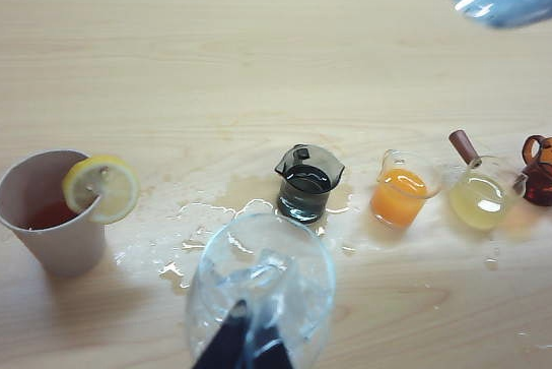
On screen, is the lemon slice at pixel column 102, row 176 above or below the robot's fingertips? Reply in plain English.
In the camera image, the lemon slice at pixel column 102, row 176 is above the robot's fingertips.
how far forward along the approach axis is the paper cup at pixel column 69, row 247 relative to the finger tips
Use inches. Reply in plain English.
For the fingertips to be even with the paper cup at pixel column 69, row 247, the arm must advance 7.9 inches.
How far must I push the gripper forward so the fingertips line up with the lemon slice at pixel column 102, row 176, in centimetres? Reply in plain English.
Measured along the approach axis, the fingertips are short of the lemon slice at pixel column 102, row 176 by 22.1 centimetres.
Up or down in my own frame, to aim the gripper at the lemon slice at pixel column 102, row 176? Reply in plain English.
To aim directly at the lemon slice at pixel column 102, row 176, the end effector must shift, in its own frame, down.
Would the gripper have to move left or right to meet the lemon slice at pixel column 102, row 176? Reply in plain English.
Horizontally, the lemon slice at pixel column 102, row 176 is offset from the gripper to the left.
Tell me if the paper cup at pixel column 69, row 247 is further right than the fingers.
No
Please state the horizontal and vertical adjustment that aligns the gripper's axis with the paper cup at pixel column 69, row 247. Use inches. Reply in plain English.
In gripper coordinates, pointing the fingers straight at the paper cup at pixel column 69, row 247 calls for a shift of 6.5 inches left and 6.5 inches down.
